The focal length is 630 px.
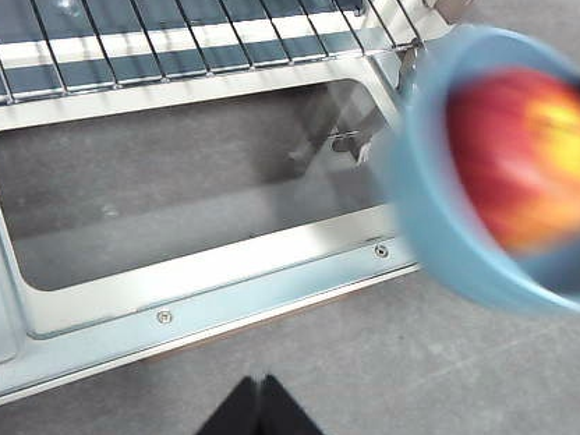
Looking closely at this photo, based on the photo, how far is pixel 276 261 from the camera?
1.028 ft

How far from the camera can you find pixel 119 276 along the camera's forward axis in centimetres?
28.3

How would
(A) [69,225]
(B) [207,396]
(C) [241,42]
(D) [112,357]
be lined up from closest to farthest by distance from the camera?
1. (D) [112,357]
2. (B) [207,396]
3. (A) [69,225]
4. (C) [241,42]

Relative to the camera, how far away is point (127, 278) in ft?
0.932

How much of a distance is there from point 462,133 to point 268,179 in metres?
0.166

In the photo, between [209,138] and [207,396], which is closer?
[207,396]

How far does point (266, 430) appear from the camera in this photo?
9.6cm

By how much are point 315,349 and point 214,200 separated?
0.105 m

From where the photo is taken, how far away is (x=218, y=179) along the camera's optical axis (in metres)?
0.382

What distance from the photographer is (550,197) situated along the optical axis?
0.788 feet

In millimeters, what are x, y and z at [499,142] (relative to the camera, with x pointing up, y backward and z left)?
(28, -242, -78)

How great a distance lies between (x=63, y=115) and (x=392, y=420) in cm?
23.4

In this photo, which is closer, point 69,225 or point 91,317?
point 91,317

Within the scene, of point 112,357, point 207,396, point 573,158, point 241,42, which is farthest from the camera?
point 241,42

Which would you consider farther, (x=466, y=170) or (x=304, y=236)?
(x=304, y=236)

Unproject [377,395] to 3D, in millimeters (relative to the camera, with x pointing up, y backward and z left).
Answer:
(-96, -342, -47)

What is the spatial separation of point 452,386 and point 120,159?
0.756ft

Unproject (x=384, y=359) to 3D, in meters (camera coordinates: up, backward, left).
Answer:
(-0.079, -0.354, -0.053)

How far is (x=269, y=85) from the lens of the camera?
37.7 centimetres

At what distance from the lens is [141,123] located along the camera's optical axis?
0.385 m

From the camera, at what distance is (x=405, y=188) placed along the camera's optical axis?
0.803 feet

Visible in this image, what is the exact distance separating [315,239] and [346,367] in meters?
0.075

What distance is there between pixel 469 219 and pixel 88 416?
192 mm
